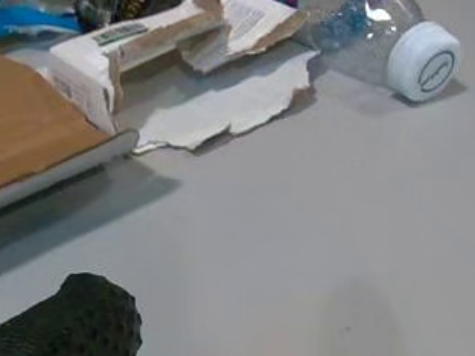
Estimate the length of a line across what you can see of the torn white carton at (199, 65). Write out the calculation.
True size ≈ 10.8 cm
Edges: (83, 112), (301, 25)
Size in the image = √((301 - 83)² + (112 - 25)²) = 235 px
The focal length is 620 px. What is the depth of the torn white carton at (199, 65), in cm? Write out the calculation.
Depth = focal length · true size / size in the image = 620 · 10.8 / 235 = 28.5 cm
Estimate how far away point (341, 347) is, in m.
0.17
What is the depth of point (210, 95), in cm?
27.3
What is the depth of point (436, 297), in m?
0.18
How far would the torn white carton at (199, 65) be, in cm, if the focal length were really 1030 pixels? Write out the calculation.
Depth = focal length · true size / size in the image = 1030 · 10.8 / 235 = 47.3 cm
